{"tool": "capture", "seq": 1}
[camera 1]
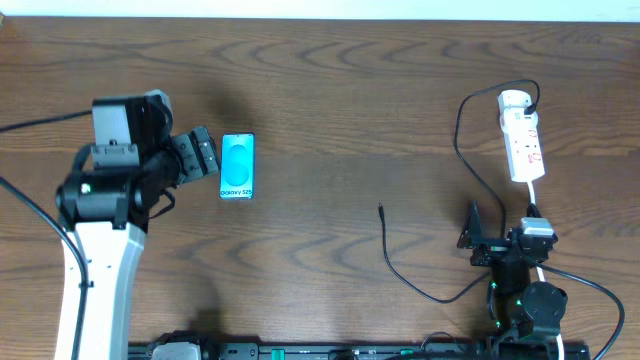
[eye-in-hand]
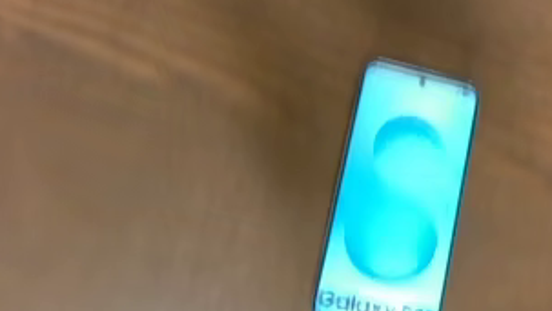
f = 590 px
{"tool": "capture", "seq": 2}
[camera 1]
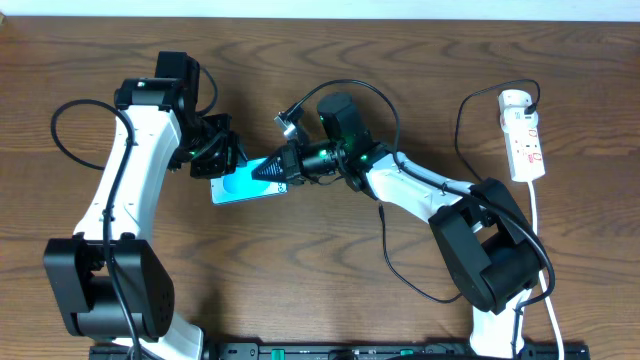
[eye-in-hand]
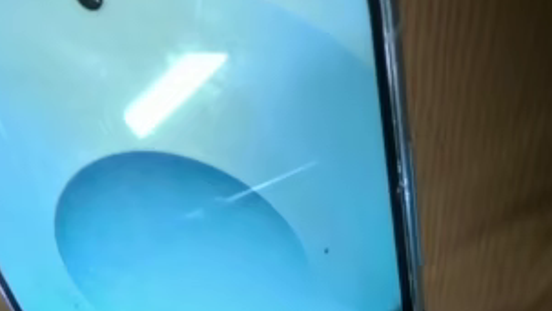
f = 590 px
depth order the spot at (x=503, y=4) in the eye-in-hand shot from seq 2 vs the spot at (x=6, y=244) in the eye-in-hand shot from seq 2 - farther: the spot at (x=503, y=4) in the eye-in-hand shot from seq 2
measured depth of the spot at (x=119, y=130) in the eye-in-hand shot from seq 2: 0.082 m
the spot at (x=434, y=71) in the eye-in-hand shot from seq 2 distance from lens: 0.214 m
